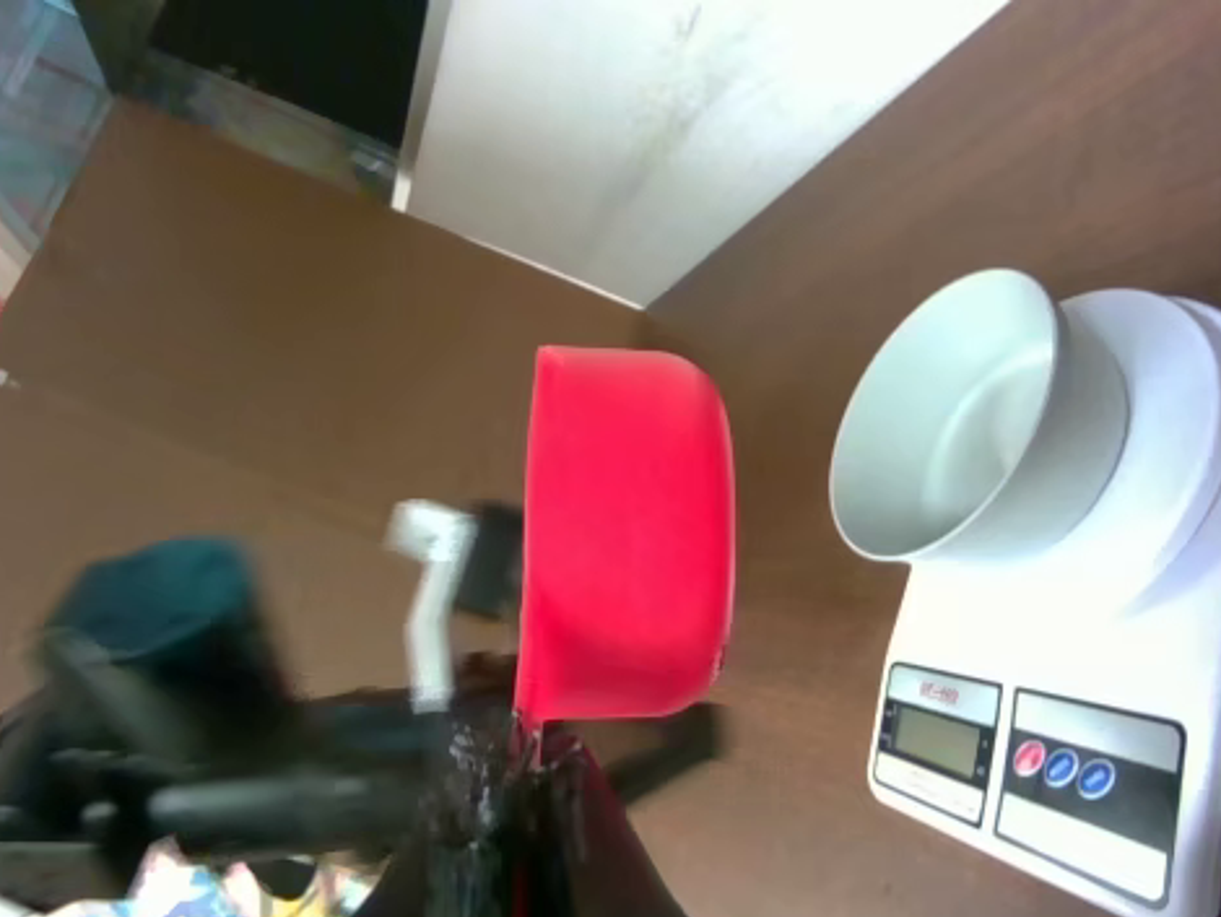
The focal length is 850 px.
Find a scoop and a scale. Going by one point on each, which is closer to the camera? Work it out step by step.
Scoop: at (627, 580), depth ≈ 9.2 cm
Scale: at (1071, 663), depth ≈ 29.9 cm
Depths: 9.2 < 29.9
Closer: scoop
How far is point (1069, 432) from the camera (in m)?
0.277
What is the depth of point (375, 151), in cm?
122.1
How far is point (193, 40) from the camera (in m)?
1.123
